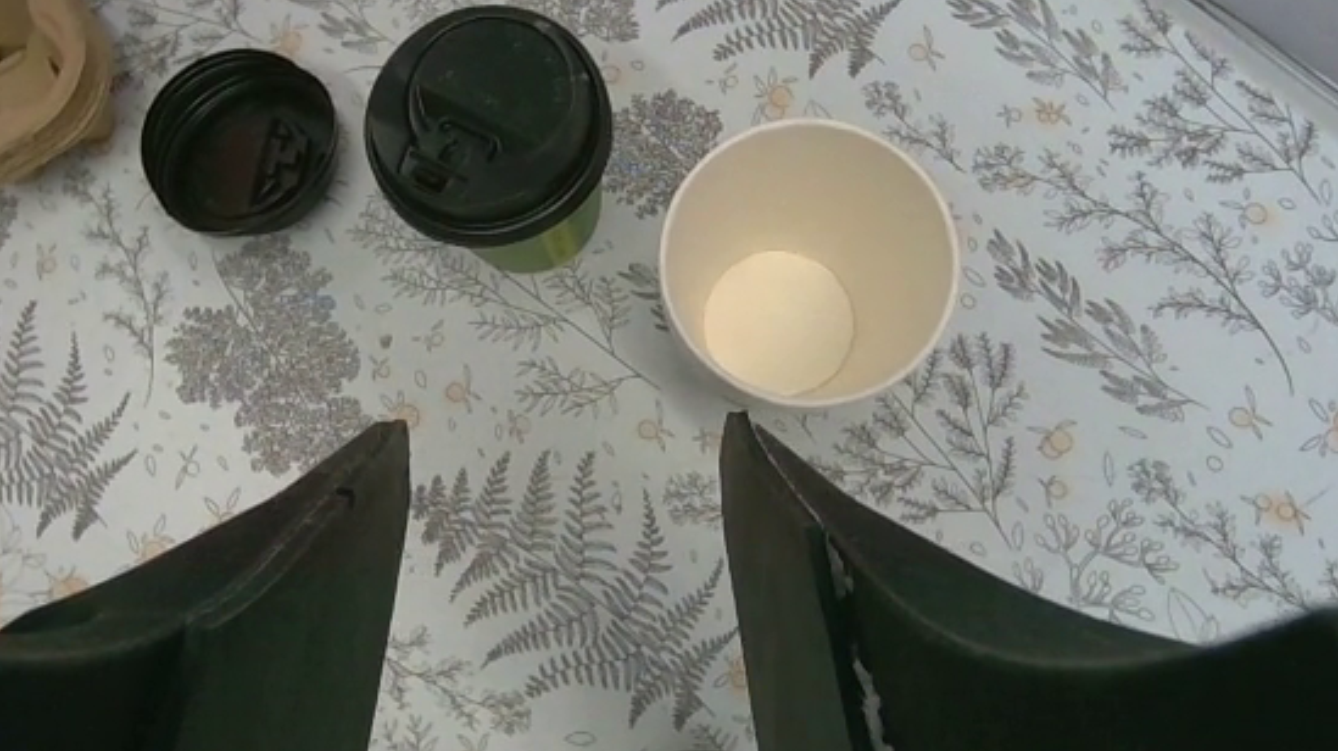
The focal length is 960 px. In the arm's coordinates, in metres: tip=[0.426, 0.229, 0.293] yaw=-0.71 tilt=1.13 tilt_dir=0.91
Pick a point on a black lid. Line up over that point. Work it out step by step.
Black lid: at (488, 113)
Spot straight below the gripper: (644, 523)
Gap right in the image ≈ -0.046 m
Gap up in the image ≈ 0.135 m
Image right, in the arm's axes = (cos(yaw), sin(yaw)) = (cos(-0.71), sin(-0.71)) = (0.758, -0.652)
Image up, in the arm's axes = (-sin(yaw), cos(yaw)) = (0.652, 0.758)
Move = gap right × image right + gap up × image up = -0.046 × (0.758, -0.652) + 0.135 × (0.652, 0.758) = (0.053, 0.132) m
Goal = tip + move = (0.426, 0.229) + (0.053, 0.132) = (0.479, 0.361) m
Distance to move = √(0.053² + 0.132²) = 0.142 m
Lined up before the move (within 0.02 m)? 0.142 ≥ 0.02, so no
